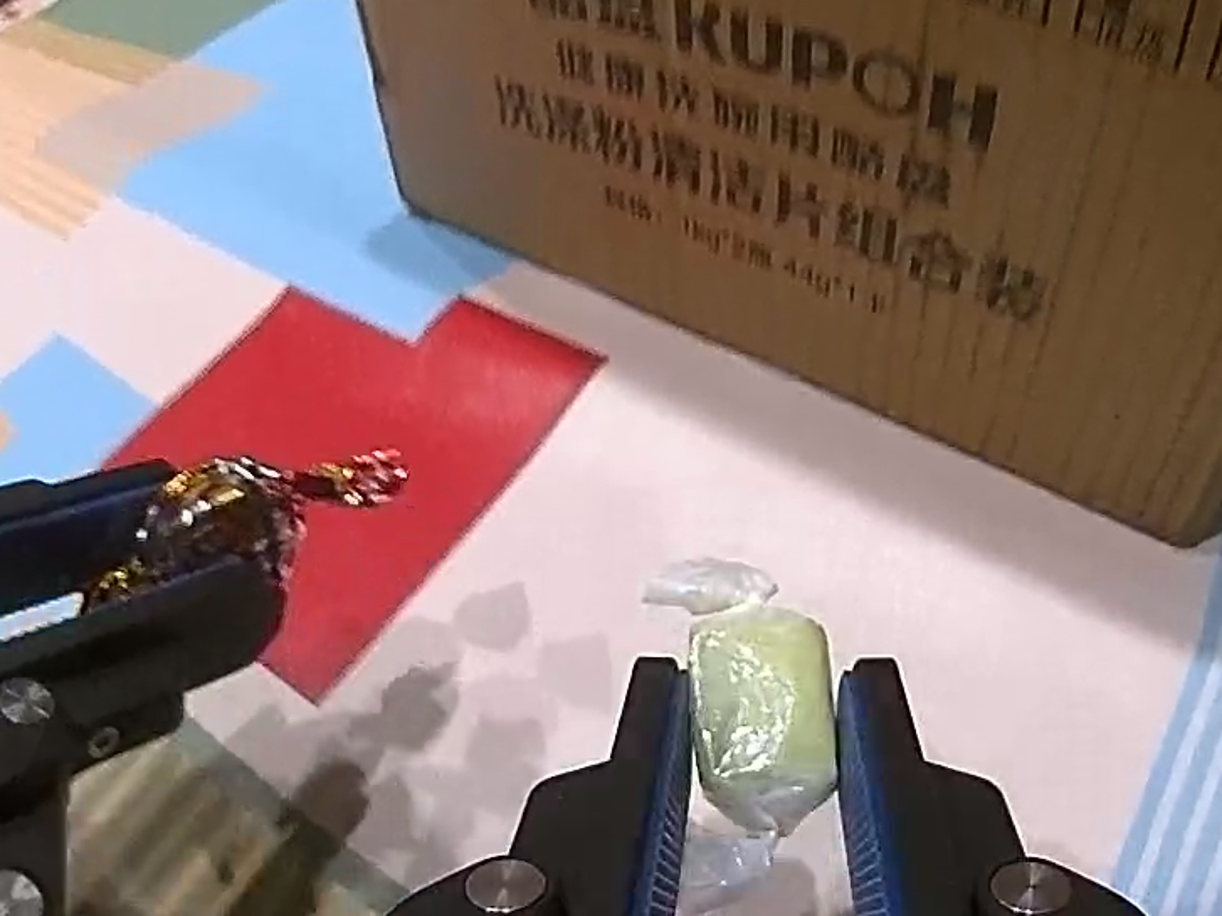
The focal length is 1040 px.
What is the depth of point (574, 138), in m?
0.222
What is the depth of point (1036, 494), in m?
0.217
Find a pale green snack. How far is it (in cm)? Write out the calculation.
Position in the image: (760, 666)
Edge pixels: (757, 608), (770, 833)
Apparent size = √((770 - 757)² + (833 - 608)²) = 225 px
Actual size ≈ 2.8 cm
Depth = focal length · actual size / apparent size = 1040 · 2.8 / 225 = 12.9 cm
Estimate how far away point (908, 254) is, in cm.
19.3
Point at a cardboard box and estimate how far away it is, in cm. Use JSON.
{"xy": [957, 29], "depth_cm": 15.4}
